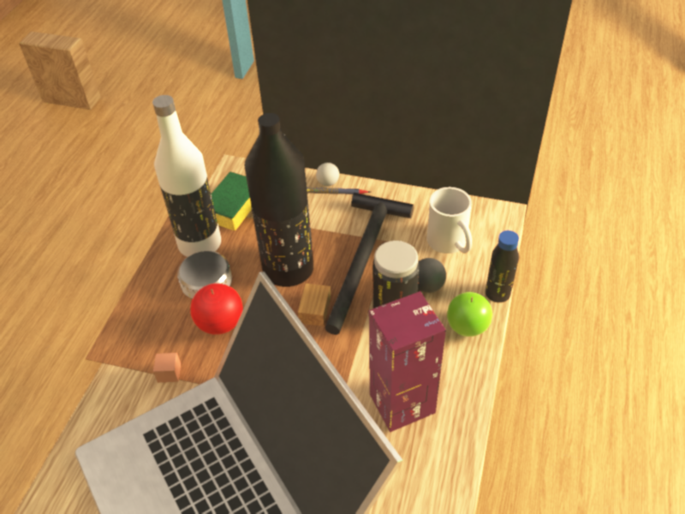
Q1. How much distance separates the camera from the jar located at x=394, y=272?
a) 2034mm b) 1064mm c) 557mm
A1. b

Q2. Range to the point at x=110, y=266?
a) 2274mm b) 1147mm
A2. a

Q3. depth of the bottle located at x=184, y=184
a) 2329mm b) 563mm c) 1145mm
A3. c

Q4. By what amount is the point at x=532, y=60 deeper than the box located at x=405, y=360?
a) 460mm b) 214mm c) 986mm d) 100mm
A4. a

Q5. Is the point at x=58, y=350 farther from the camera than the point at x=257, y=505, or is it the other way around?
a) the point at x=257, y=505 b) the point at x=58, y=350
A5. b

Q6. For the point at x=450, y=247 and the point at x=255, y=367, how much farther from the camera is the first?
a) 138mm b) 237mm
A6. b

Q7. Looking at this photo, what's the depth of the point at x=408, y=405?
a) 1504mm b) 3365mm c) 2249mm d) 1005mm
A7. d

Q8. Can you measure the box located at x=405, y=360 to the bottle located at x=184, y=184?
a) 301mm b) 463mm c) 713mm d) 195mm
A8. b

